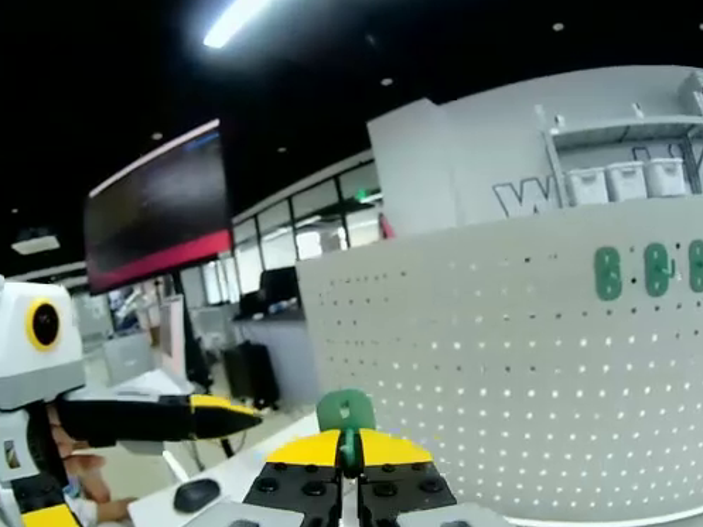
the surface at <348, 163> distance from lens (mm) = 4105
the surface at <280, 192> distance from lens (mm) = 5058
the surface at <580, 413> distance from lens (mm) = 197
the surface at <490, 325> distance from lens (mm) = 258
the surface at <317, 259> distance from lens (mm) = 390
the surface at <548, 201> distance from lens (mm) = 2201
